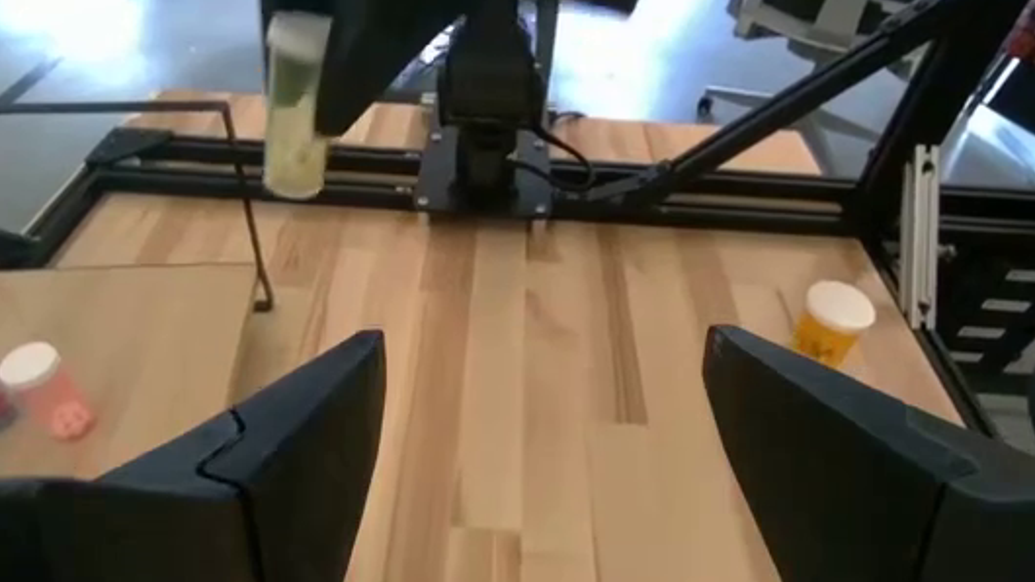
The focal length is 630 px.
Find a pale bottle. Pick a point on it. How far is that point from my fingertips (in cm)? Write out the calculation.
Where the fingertips would meet: at (545, 357), depth ≈ 11.0 cm
Pale bottle: at (295, 110), depth ≈ 21.6 cm
Forward = object depth - fingertip depth = 21.6 - 11.0 = 10.6 cm
Right of the fingertips ≈ -7.5 cm
Down from the fingertips ≈ -6.6 cm
Distance = √(forward² + right² + down²) = √(10.6² + (-7.5)² + (-6.6)²) = 14.6 cm
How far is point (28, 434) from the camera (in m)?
0.365
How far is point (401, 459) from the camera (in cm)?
41.2
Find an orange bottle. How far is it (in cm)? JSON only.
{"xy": [827, 323], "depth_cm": 43.8}
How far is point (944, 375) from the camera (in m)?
0.483
